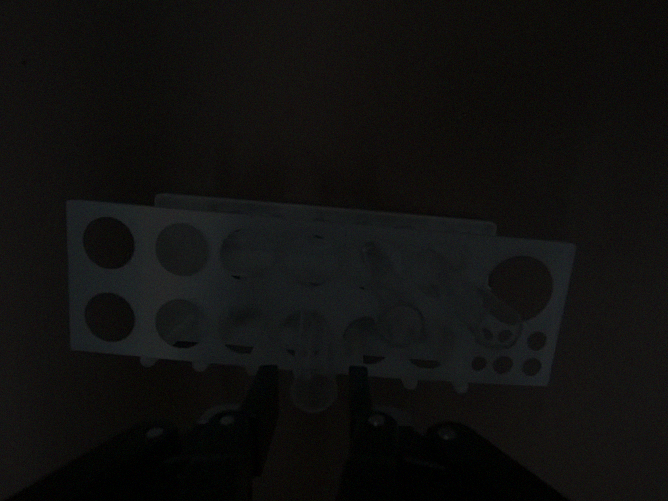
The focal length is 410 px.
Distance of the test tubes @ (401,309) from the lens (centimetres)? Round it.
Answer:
17 cm
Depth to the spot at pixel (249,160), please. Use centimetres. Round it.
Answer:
26 cm
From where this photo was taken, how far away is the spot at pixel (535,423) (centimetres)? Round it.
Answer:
30 cm
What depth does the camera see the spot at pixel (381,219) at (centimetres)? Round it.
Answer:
27 cm
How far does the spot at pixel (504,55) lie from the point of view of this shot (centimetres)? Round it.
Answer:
25 cm
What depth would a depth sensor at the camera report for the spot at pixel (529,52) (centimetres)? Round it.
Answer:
25 cm
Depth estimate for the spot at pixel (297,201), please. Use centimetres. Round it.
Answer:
27 cm
